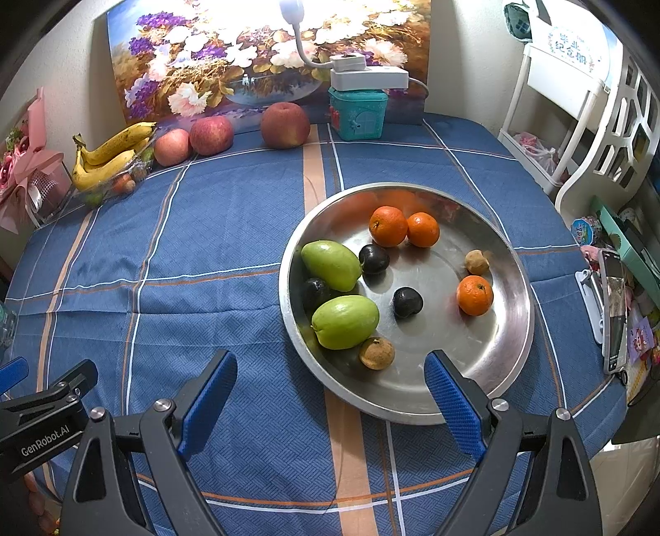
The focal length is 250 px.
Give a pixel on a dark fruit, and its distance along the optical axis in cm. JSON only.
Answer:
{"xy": [314, 292], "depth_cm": 19.5}

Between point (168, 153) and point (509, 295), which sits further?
point (168, 153)

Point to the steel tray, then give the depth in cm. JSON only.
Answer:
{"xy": [512, 354], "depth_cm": 16.8}

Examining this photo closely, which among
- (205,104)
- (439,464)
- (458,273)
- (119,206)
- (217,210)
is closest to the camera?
(439,464)

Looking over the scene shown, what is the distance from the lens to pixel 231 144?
365mm

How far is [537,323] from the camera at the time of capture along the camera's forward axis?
7.90 inches

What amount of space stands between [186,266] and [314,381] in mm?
179

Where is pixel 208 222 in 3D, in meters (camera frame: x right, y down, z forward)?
(-0.144, -0.073, 0.273)

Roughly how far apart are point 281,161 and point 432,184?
211 mm

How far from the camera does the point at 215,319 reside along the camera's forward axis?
0.212 meters

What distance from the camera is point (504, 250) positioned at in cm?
21.6

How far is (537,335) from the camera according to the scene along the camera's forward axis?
19.4 centimetres

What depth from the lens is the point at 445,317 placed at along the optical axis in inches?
8.36

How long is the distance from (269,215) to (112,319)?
0.742 ft

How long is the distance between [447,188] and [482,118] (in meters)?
0.380

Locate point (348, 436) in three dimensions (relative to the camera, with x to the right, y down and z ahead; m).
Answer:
(0.015, 0.115, 0.164)

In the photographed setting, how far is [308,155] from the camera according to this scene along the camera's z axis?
329 millimetres

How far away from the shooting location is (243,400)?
0.177m

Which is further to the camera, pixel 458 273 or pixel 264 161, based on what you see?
pixel 264 161
